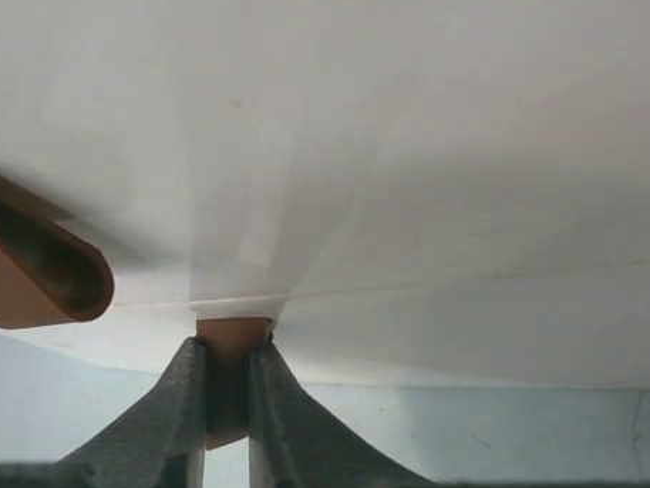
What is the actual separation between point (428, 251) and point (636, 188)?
0.03 m

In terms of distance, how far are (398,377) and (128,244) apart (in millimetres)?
90

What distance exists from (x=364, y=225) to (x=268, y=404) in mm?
34

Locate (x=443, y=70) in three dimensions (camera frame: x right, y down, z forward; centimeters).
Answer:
(1.0, -1.5, 5.6)

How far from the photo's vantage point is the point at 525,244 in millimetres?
86

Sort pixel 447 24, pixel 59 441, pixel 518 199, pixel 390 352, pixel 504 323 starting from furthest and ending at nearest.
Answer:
pixel 59 441 → pixel 390 352 → pixel 504 323 → pixel 518 199 → pixel 447 24

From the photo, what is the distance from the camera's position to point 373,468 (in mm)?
74

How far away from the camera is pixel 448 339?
0.13 m

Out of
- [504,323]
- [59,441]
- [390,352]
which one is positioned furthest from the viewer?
[59,441]

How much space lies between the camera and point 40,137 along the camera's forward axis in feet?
0.23

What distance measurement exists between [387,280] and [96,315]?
0.154ft

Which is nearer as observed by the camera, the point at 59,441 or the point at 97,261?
the point at 97,261

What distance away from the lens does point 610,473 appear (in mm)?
142

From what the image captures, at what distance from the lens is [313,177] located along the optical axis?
0.242 ft

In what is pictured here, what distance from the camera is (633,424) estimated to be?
0.14m

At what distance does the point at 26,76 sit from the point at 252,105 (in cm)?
2.3

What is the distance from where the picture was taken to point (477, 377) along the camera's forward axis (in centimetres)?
15.4

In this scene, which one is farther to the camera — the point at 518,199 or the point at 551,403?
the point at 551,403

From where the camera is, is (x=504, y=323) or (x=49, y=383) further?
(x=49, y=383)

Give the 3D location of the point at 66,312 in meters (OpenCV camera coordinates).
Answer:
(-0.038, 0.010, 0.086)

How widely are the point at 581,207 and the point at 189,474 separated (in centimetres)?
6.0

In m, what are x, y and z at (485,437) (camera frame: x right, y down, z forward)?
(0.039, 0.048, 0.157)

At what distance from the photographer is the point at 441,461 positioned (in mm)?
160
